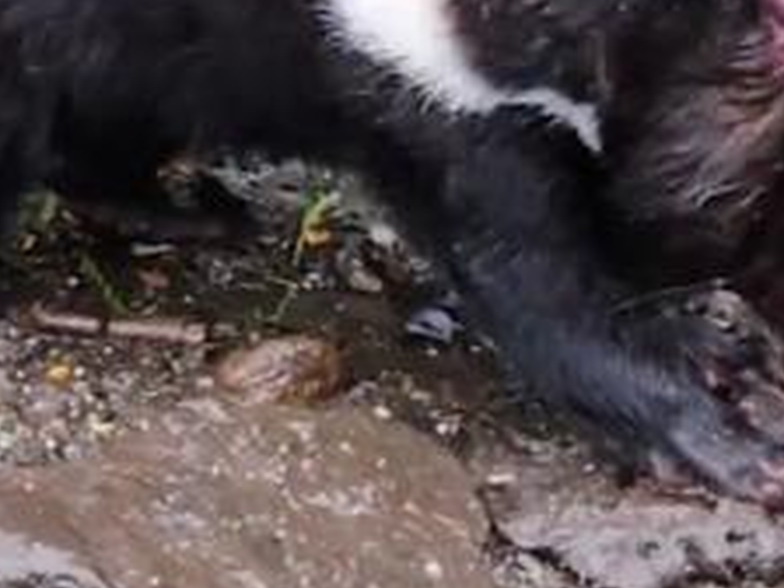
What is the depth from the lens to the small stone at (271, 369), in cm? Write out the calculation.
Opposite edges: (214, 371), (345, 370)
True span across the view ≈ 13.9 cm
Span in the image = √((345 − 214)² + (371 − 370)²) = 131 px
Focal length ≈ 3730 px
Distance = focal length × true span ÷ span in the image = 3730 × 13.9 ÷ 131 = 395.8 cm
